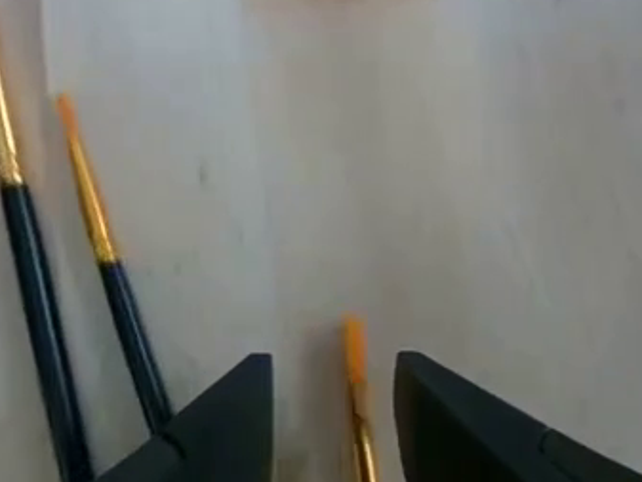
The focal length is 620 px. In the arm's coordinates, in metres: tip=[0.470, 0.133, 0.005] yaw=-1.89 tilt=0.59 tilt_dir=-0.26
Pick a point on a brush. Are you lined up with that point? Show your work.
Brush: at (359, 456)
Where the gripper would land: (345, 386)
Error right in the picture ≈ 0.003 m
Error up in the picture ≈ -0.013 m
Picture right, in the arm's axes = (cos(yaw), sin(yaw)) = (cos(-1.89), sin(-1.89)) = (-0.314, -0.949)
Picture up, in the arm's axes = (-sin(yaw), cos(yaw)) = (0.949, -0.314)
Move = error right × picture right + error up × picture up = 0.003 × (-0.314, -0.949) + (-0.013) × (0.949, -0.314) = (-0.013, 0.001) m
New position = tip + move = (0.470, 0.133) + (-0.013, 0.001) = (0.457, 0.134) m
Distance to move = √((-0.013)² + 0.001²) = 0.013 m
Lined up (within 0.02 m)? 0.013 < 0.02, so yes
